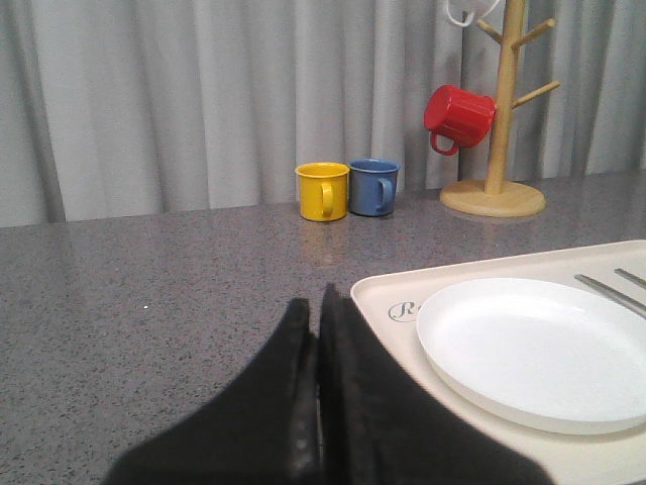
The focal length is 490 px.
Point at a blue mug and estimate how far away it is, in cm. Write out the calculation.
Location: (373, 176)
Edge pixels: (349, 186), (396, 186)
Size in pixels = 396 - 349 = 47 px
True size ≈ 6.8 cm
Distance = focal length · true size / size in pixels = 490 · 6.8 / 47 = 70.9 cm
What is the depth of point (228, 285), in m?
0.522
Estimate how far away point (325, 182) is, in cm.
66.7
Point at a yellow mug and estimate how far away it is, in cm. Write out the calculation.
Location: (321, 179)
Edge pixels: (300, 191), (346, 191)
Size in pixels = 346 - 300 = 46 px
True size ≈ 6.5 cm
Distance = focal length · true size / size in pixels = 490 · 6.5 / 46 = 69.2 cm
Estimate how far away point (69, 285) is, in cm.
53.0
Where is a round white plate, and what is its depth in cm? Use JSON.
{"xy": [548, 356], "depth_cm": 39.1}
